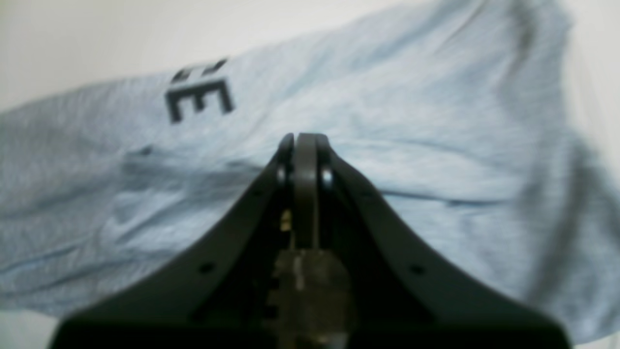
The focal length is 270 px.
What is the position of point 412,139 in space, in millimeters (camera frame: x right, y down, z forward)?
(54, -19, 142)

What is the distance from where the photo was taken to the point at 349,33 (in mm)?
156

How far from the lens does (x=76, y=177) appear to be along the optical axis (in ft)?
0.57

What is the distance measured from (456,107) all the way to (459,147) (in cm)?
2.2

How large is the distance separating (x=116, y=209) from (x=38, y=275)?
62mm

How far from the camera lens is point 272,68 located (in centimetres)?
16.2

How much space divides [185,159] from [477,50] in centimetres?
18.1

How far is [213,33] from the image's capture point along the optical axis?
0.566 feet

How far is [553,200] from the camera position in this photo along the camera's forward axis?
13.6cm

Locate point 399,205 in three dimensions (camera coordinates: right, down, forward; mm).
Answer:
(44, 15, 132)

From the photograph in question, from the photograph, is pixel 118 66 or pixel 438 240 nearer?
pixel 438 240

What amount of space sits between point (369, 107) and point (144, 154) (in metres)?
0.14

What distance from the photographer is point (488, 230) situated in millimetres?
130

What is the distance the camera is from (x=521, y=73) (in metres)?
0.14

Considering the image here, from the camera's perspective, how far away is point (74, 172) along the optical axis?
174 millimetres

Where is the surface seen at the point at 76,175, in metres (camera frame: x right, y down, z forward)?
(-0.155, 0.001, 0.174)

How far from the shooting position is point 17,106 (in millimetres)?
191

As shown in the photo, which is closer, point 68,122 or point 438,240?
point 438,240

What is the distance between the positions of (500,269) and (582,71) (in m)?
0.11

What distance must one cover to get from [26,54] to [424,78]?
285 millimetres
